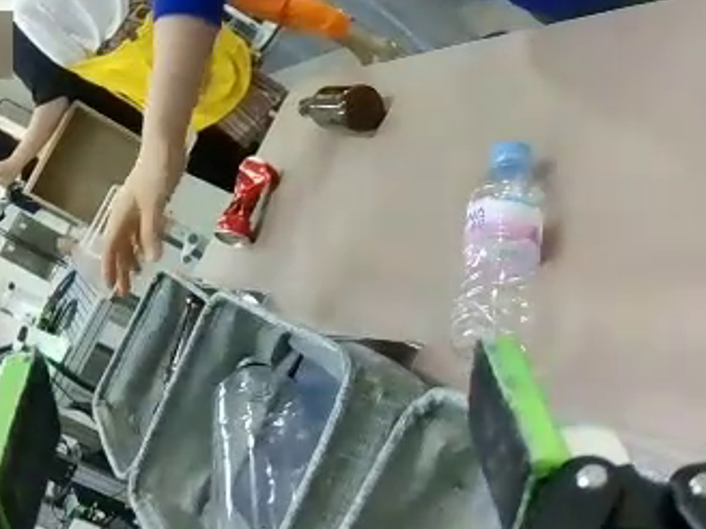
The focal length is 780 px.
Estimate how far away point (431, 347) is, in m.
0.573
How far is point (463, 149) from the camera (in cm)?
68.1
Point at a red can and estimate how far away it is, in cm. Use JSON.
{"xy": [235, 229], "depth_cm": 103.3}
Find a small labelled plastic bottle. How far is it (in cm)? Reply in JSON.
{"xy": [504, 229], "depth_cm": 49.4}
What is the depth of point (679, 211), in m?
0.413
